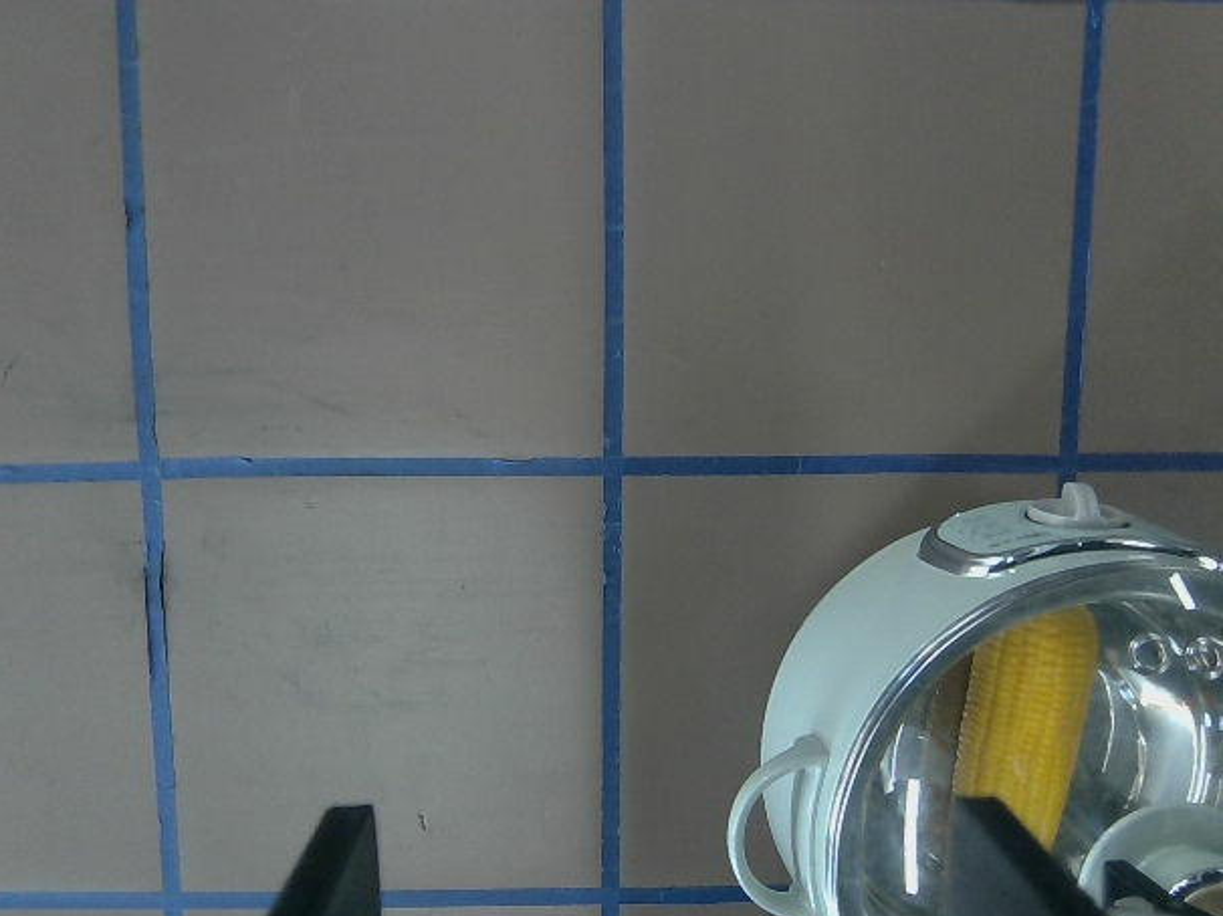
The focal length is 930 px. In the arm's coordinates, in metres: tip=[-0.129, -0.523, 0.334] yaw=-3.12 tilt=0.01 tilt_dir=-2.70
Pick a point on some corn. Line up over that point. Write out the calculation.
Corn: pixel (1032, 674)
Going straight down, the gripper lands at: (600, 532)
Error right in the image ~ 0.185 m
Error up in the image ~ -0.051 m
Image right, in the arm's axes = (cos(yaw), sin(yaw)) = (cos(-3.12), sin(-3.12)) = (-1.000, -0.022)
Image up, in the arm's axes = (-sin(yaw), cos(yaw)) = (0.022, -1.000)
Move = error right * image right + error up * image up = 0.185 * (-1.000, -0.022) + (-0.051) * (0.022, -1.000) = (-0.186, 0.047) m
Goal = tip + move = (-0.129, -0.523) + (-0.186, 0.047) = (-0.315, -0.476) m
Distance to move = sqrt((-0.186)**2 + 0.047**2) = 0.192 m
Already lined up (within 0.02 m)? 0.192 >= 0.02, so no
